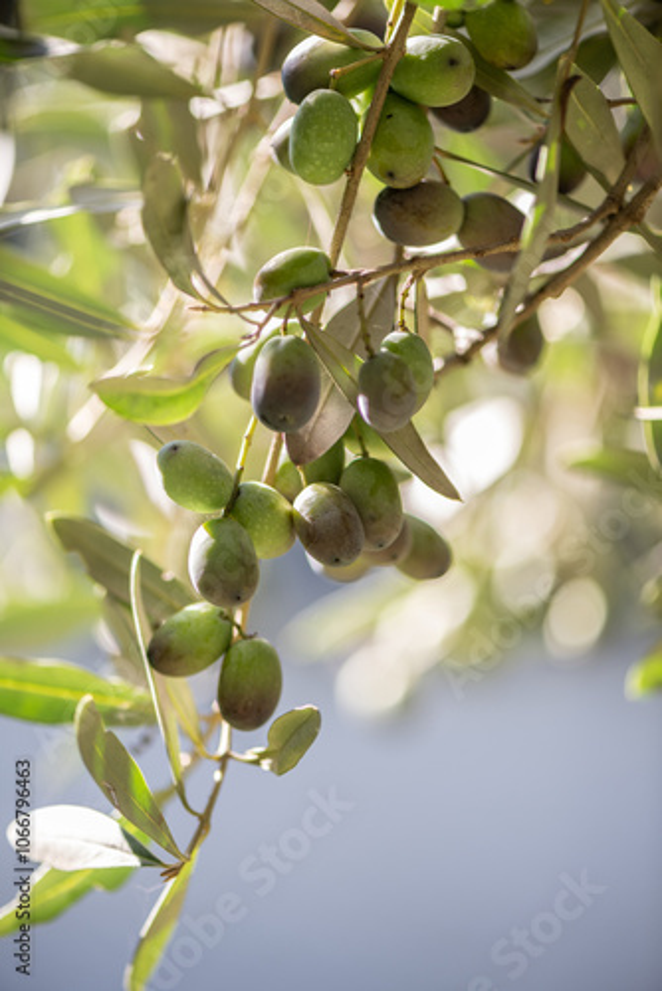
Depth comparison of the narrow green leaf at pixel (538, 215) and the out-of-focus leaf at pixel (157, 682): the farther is the out-of-focus leaf.
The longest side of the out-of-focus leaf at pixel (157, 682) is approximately 0.06m.
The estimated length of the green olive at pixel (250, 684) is 0.02m.
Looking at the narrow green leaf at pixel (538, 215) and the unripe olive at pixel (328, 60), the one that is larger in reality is the narrow green leaf.
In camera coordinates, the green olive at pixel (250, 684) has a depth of 0.36m.
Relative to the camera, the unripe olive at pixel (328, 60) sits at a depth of 0.36m.
